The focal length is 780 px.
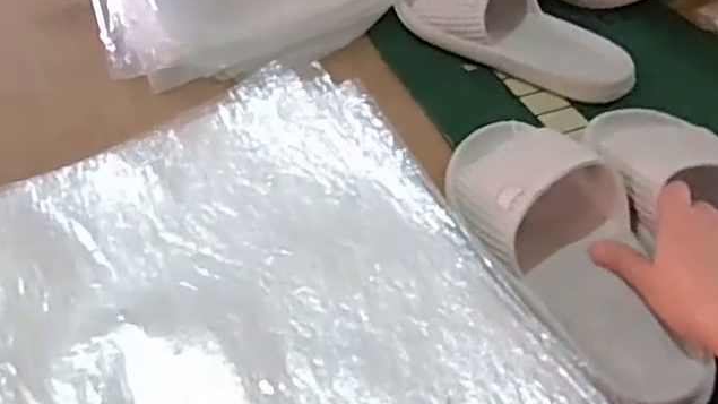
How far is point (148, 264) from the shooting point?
21.46 inches

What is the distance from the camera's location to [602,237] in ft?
1.901

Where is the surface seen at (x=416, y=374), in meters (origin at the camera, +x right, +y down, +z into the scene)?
(0.035, 0.104, 0.483)

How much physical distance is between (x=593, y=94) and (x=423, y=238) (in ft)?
0.918

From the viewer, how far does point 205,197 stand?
58.3 centimetres

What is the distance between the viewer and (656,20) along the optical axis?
85.7 centimetres

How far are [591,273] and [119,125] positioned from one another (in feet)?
1.529

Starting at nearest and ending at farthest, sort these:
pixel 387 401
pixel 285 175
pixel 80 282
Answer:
pixel 387 401
pixel 80 282
pixel 285 175

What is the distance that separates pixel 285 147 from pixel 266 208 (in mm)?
57

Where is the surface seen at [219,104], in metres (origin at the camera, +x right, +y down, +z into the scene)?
(-0.112, -0.079, 0.628)

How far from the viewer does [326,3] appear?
0.853m

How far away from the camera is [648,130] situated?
0.649 m

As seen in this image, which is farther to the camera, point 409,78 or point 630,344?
point 409,78

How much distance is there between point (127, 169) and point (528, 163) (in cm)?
30.6

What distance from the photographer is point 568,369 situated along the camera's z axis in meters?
0.467

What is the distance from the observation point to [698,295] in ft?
1.594

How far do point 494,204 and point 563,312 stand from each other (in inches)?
3.68

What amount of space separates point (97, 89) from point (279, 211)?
12.63 inches

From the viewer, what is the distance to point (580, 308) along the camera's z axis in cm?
55.3

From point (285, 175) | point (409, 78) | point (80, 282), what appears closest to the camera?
point (80, 282)

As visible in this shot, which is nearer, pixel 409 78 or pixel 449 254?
pixel 449 254

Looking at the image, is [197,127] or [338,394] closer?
[338,394]

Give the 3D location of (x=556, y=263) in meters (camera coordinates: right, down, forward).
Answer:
(0.145, 0.044, 0.575)
